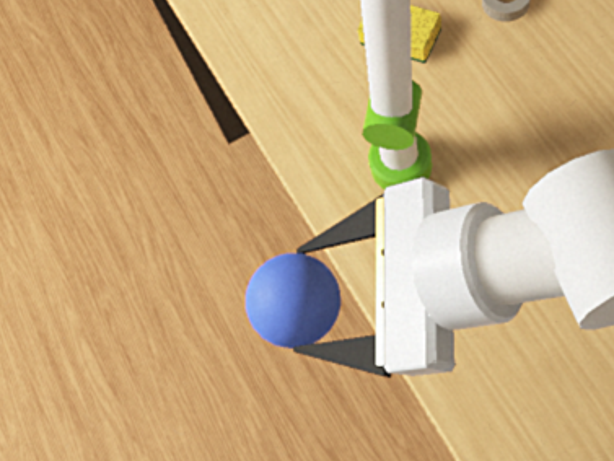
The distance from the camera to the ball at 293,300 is 58 cm.
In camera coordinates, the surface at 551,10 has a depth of 106 cm.
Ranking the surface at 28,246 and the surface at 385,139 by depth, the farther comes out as the surface at 28,246.
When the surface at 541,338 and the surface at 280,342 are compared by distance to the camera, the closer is the surface at 280,342.
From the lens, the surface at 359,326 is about 166 cm away.
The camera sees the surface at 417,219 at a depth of 53 cm.
